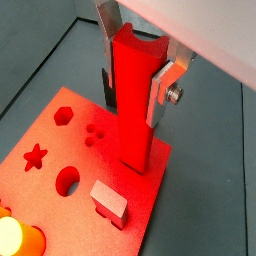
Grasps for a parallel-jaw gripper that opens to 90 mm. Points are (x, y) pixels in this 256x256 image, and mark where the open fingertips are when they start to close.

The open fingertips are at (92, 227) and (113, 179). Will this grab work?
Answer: Yes

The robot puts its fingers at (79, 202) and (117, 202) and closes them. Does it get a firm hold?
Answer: No

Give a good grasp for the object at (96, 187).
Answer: [[102, 227], [118, 189]]

